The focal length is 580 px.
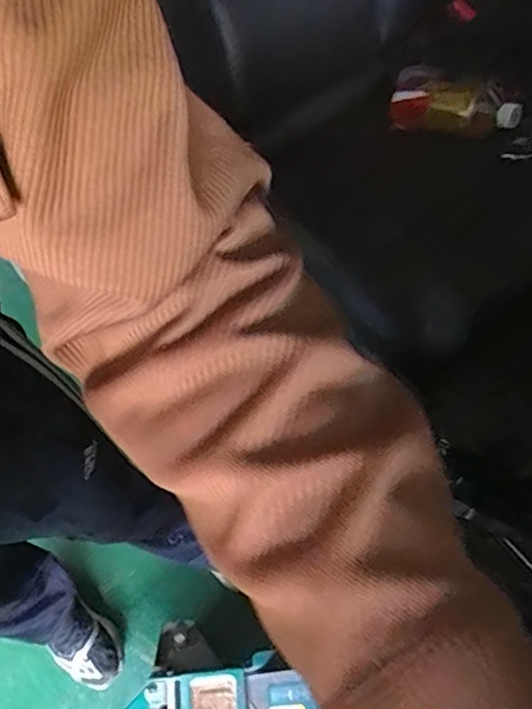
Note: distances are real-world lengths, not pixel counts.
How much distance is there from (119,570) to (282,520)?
1.10 m

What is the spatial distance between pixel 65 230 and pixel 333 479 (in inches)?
5.42

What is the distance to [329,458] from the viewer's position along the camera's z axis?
0.677 ft

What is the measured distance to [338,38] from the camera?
0.88 metres

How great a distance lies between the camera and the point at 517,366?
84.9 cm

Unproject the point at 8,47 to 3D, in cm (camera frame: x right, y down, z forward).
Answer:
(-8.3, -9.9, 18.3)

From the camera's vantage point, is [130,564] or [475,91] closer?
[475,91]

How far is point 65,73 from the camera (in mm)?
196

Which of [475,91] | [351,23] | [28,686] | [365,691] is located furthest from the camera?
[28,686]

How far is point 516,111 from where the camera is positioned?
733mm

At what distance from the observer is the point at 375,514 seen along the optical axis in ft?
0.65

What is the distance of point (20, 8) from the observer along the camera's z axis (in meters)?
0.18

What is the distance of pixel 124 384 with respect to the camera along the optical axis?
0.821ft

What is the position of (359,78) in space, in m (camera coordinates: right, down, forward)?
(0.142, -0.420, 0.876)

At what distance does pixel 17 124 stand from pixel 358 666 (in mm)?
213

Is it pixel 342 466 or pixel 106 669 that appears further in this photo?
pixel 106 669

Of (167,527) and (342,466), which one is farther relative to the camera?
(167,527)

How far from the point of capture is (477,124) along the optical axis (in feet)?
2.56

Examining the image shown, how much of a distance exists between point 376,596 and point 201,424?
0.303 ft

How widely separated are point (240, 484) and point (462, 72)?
79.8 centimetres

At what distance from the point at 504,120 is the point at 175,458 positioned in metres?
0.70

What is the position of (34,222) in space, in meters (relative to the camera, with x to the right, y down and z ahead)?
(-0.089, -0.051, 0.219)

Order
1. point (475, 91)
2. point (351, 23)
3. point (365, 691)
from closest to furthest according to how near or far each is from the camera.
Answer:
point (365, 691), point (475, 91), point (351, 23)
